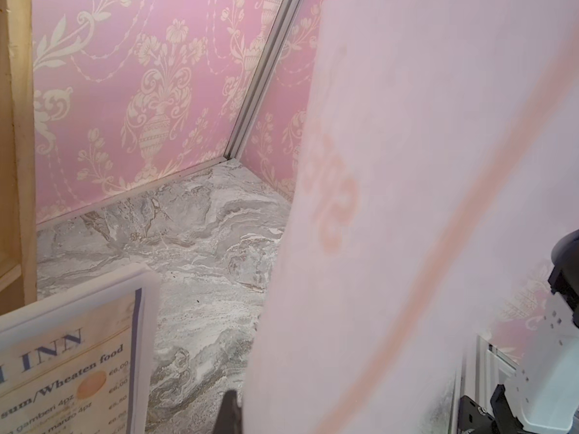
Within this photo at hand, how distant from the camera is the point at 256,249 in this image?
2.338ft

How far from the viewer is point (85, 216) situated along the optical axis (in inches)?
22.03

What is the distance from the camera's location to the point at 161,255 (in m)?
0.581

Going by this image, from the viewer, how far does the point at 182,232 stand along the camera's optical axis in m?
0.646

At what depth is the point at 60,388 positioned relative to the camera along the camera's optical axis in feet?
0.548

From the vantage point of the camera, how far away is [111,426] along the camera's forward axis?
22.5 centimetres

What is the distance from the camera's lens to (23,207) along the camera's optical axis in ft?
0.677

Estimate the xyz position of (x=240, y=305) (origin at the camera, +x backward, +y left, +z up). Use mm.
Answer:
(-586, 92, -151)

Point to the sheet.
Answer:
[437,235]

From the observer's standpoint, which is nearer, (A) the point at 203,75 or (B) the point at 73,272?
(B) the point at 73,272

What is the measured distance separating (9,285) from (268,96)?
2.502 ft

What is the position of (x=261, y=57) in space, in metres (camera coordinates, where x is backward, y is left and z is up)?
(-0.830, 0.077, 0.380)

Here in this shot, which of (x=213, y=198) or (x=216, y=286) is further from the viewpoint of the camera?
(x=213, y=198)

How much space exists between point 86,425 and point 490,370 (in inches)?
32.76

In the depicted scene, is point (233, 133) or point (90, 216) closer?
point (90, 216)

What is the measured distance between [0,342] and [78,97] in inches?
17.31

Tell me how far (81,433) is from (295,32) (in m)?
0.838

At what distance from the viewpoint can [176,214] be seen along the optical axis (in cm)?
67.5
